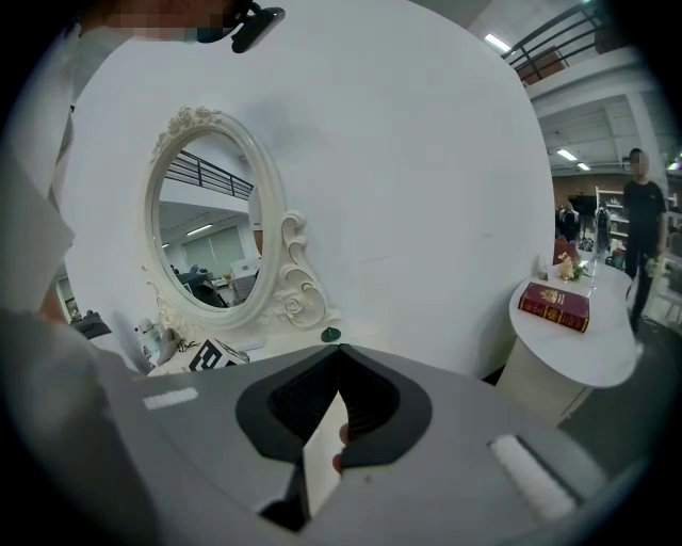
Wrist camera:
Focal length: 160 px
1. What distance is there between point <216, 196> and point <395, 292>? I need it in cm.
478.5 centimetres.
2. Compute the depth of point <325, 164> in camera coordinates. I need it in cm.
37.1 centimetres.
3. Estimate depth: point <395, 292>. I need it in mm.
489 millimetres.
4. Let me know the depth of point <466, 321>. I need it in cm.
55.4 centimetres.
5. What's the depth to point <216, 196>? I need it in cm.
334.9 centimetres.
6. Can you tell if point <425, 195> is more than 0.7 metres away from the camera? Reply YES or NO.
NO.
